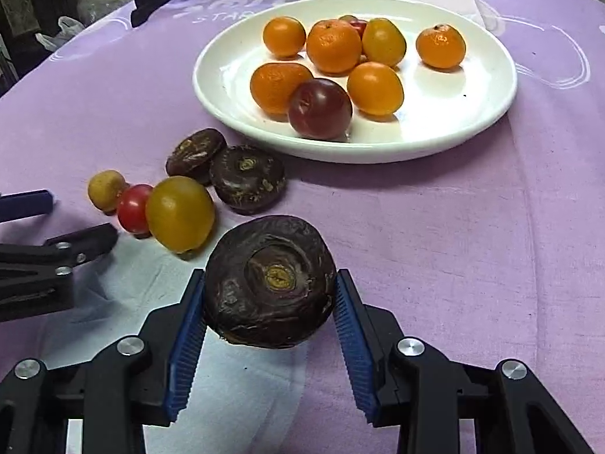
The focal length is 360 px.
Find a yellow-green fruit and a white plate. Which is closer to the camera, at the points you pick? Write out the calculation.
Yellow-green fruit: pixel (181, 210), depth ≈ 17.9 cm
White plate: pixel (446, 107), depth ≈ 23.3 cm
Compare the depths: 17.9 < 23.3
Answer: yellow-green fruit
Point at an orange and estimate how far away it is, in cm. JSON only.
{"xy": [439, 45], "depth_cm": 25.1}
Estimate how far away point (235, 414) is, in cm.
13.0
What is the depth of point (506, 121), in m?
0.216
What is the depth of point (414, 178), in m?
0.201
